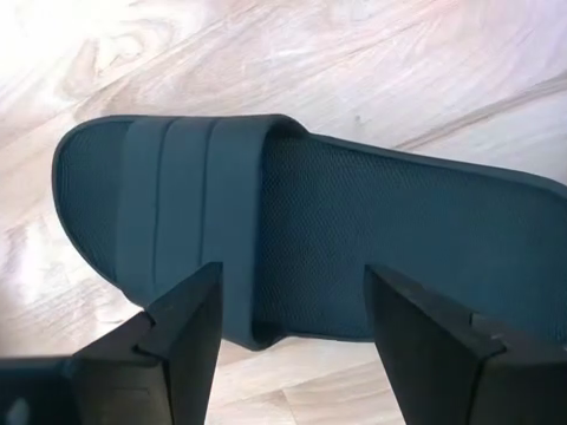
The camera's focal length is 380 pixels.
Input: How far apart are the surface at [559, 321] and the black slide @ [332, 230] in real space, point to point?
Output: 10.0 centimetres
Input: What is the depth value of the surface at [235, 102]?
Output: 19.2 centimetres
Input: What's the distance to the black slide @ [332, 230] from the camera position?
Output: 17.6 centimetres
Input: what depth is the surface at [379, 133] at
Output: 18.0 centimetres
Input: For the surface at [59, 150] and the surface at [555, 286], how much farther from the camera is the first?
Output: 3.8 centimetres
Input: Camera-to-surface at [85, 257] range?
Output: 20.0 centimetres
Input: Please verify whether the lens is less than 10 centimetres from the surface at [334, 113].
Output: No
